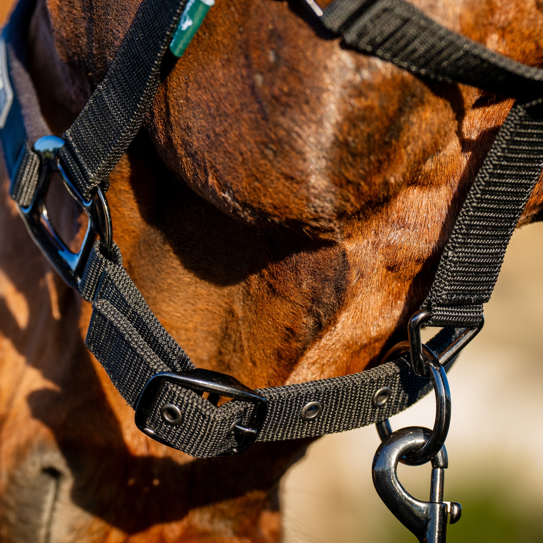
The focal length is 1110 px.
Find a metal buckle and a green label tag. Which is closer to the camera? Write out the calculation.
Metal buckle: pixel (46, 228), depth: about 42.3 cm
Green label tag: pixel (190, 19), depth: about 34.5 cm
Comparison: 34.5 < 42.3
Answer: green label tag
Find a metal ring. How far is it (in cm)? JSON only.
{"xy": [439, 415], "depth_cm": 36.4}
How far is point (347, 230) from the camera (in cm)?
35.8
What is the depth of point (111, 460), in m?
0.447
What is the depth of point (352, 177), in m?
0.339
